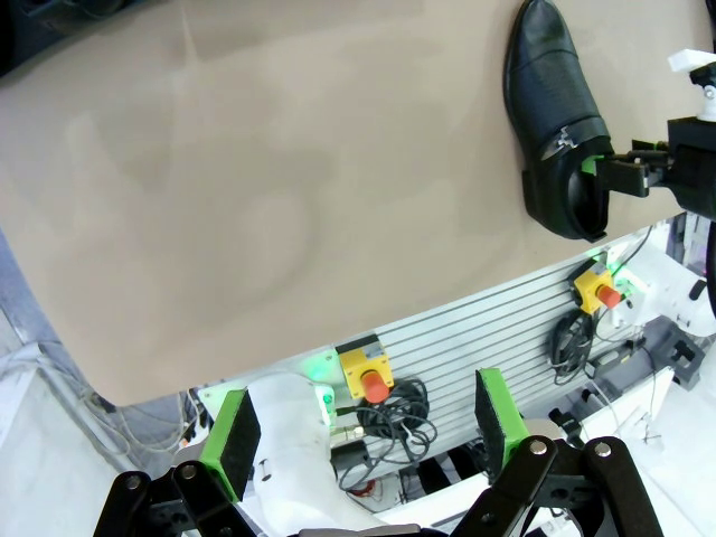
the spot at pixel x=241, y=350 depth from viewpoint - 17.8 in.
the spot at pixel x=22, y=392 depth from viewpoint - 44.5 in.
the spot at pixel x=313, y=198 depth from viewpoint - 15.6 in.
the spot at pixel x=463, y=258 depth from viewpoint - 19.0 in.
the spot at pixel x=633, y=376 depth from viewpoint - 40.5 in.
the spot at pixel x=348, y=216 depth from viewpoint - 16.3 in.
